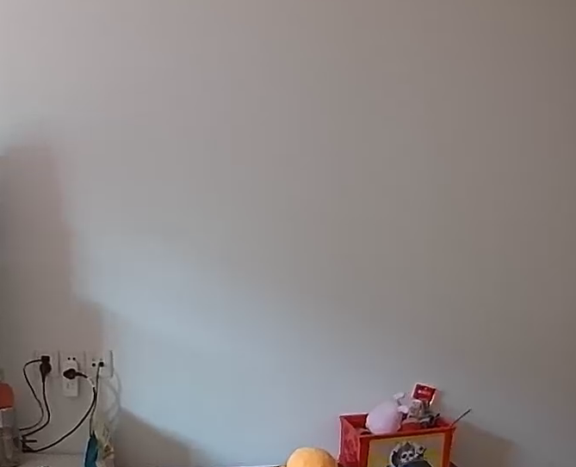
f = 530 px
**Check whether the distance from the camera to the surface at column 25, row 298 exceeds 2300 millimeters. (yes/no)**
No

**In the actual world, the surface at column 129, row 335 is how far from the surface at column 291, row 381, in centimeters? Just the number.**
53.6

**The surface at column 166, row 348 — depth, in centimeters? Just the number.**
158.5

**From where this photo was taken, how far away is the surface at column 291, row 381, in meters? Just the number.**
1.652

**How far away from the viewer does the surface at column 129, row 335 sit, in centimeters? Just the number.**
156.6

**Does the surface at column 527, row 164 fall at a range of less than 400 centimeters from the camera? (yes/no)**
Yes

